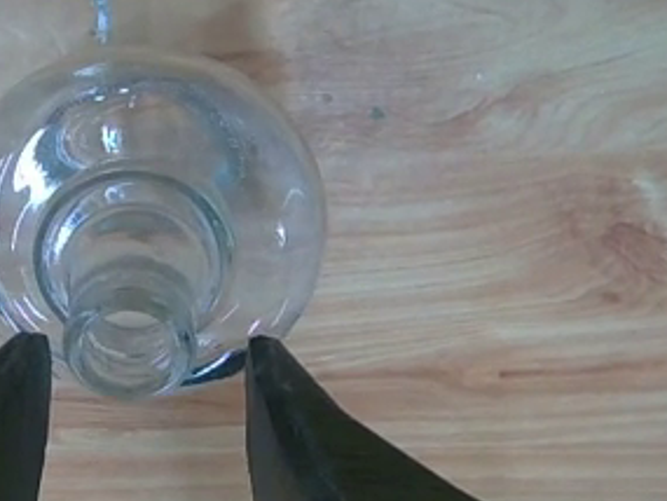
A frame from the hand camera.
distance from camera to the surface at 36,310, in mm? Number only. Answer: 167
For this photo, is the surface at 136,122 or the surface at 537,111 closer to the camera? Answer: surface at 136,122
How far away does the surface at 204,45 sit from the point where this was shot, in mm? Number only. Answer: 217
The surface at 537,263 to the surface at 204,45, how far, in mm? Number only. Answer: 107
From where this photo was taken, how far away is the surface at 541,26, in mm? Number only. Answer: 228
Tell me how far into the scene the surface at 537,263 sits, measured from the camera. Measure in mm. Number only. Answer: 256
